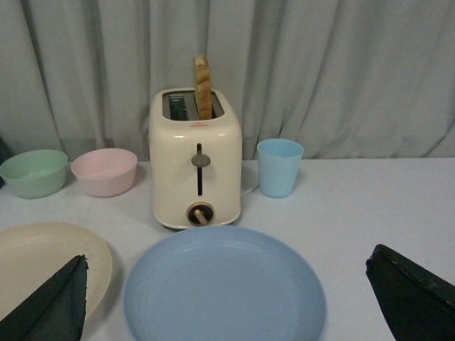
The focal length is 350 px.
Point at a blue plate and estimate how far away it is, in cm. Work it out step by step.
Location: (225, 305)
Edges: (123, 304), (326, 304)
Size in pixels = 326 - 123 = 203 px
True size ≈ 22.3 cm
Distance = focal length · true size / size in pixels = 350 · 22.3 / 203 = 38.4 cm
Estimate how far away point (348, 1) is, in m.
0.561
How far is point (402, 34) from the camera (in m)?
0.584
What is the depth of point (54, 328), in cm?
7.7
